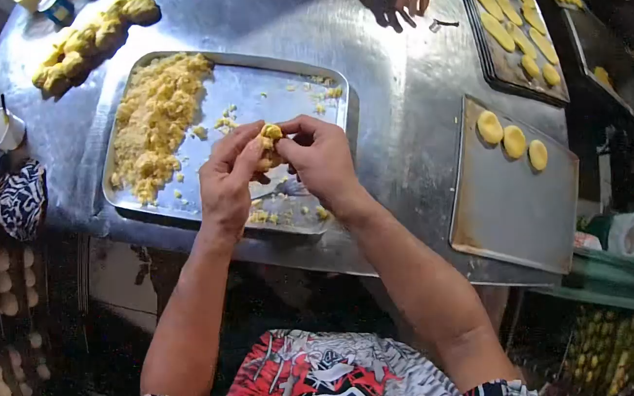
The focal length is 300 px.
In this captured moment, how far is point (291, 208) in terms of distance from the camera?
19.62 inches

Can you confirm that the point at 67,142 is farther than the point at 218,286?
Yes

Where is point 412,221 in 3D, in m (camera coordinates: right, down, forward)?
(0.173, 0.040, 0.521)

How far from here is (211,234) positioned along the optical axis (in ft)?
1.084

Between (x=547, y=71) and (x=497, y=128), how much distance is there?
361 millimetres

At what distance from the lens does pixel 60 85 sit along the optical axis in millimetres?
426

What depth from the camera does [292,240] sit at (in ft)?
1.610

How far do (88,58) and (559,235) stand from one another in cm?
112.5

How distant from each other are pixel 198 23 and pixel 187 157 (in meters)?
0.287

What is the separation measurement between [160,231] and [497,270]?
2.141 feet

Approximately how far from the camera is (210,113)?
48.9 centimetres

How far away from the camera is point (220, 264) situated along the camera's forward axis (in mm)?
337

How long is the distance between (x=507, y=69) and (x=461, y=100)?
0.671ft

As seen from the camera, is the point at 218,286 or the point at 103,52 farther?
the point at 103,52

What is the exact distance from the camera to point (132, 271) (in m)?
1.197

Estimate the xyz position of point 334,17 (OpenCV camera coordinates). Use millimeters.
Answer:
(42, -375, 539)

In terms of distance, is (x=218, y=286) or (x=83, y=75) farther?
(x=83, y=75)

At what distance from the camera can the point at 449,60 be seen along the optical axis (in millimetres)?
582

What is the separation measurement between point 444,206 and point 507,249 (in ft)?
0.605

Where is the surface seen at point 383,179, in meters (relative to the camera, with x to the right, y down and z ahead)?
(0.118, -0.034, 0.522)

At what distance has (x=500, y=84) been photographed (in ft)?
1.933
